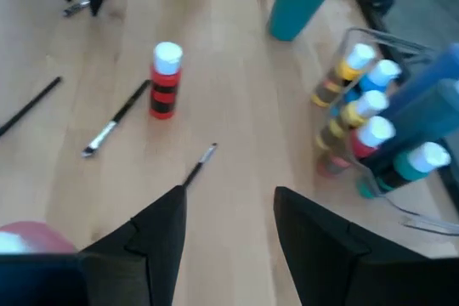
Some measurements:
The separation between the fingertips and the white cap @ (x=168, y=51) measures 8.4 inches.
